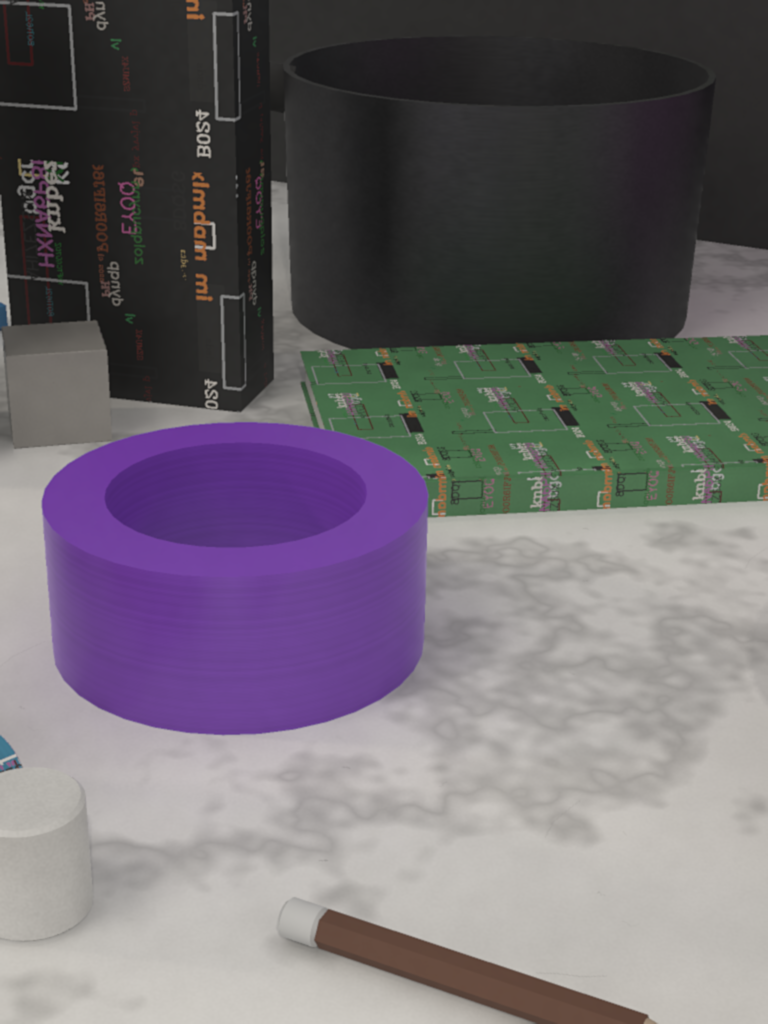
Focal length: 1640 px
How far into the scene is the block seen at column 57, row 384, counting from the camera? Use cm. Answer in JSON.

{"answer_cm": 62.3}

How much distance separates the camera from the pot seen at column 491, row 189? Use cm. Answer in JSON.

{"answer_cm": 68.5}

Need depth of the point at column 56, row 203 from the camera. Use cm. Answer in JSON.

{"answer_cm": 65.2}

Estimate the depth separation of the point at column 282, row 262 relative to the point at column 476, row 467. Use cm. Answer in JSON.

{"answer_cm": 29.2}

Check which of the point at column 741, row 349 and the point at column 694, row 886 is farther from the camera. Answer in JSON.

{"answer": "point at column 741, row 349"}

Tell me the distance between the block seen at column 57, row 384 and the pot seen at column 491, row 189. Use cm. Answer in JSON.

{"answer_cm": 20.0}

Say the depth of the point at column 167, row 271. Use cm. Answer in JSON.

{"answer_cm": 65.1}

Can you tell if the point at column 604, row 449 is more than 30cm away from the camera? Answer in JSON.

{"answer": true}

